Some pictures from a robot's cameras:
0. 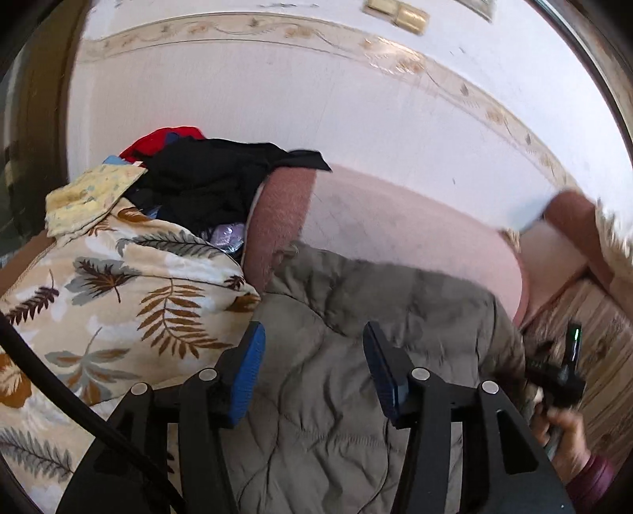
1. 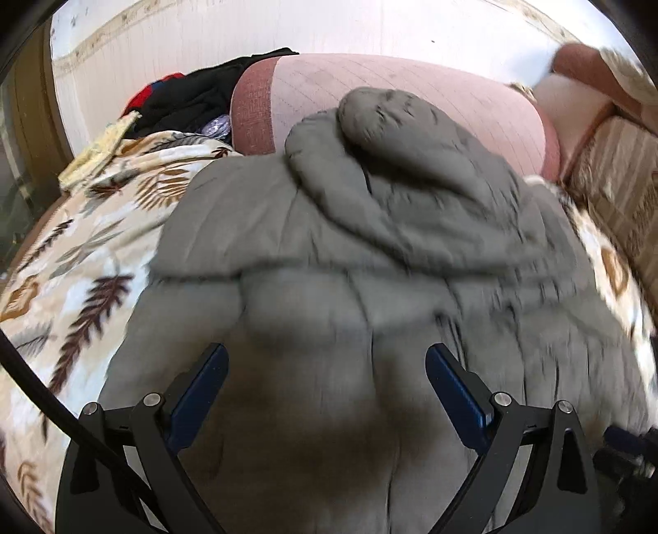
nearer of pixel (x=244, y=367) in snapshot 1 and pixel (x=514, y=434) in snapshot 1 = pixel (x=514, y=434) in snapshot 1
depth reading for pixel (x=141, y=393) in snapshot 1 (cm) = 12.0
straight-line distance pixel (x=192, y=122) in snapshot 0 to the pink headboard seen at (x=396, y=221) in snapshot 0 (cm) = 60.7
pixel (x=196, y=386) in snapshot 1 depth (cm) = 7.6
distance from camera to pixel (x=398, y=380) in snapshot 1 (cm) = 14.0
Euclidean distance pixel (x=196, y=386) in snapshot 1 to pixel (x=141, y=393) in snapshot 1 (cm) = 9.5
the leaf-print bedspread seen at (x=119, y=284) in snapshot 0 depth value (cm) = 32.0
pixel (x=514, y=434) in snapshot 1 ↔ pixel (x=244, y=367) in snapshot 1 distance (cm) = 14.1
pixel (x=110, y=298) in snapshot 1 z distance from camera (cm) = 19.5
